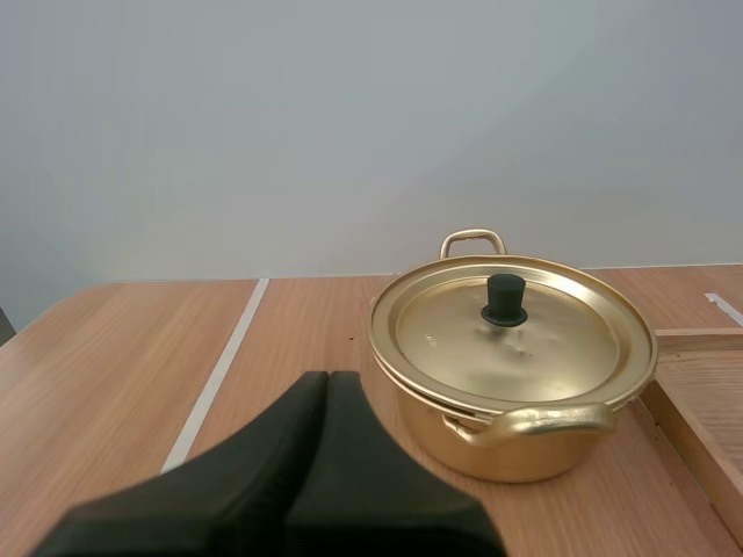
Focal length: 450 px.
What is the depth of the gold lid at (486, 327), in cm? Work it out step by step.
True span ≈ 16.6 cm
Edge pixels: (390, 285), (637, 394)
Span in pixels = √((637 − 390)² + (394 − 285)²) = 270 px
Depth = focal length × true span / span in pixels = 450 × 16.6 / 270 = 27.7 cm
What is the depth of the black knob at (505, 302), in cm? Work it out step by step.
True span ≈ 3.1 cm
Edge pixels: (505, 274), (505, 326)
Span in pixels = 326 − 274 = 52 px
Depth = focal length × true span / span in pixels = 450 × 3.1 / 52 = 26.8 cm
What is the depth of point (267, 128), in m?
0.42
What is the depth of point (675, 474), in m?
0.26
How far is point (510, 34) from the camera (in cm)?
37.6
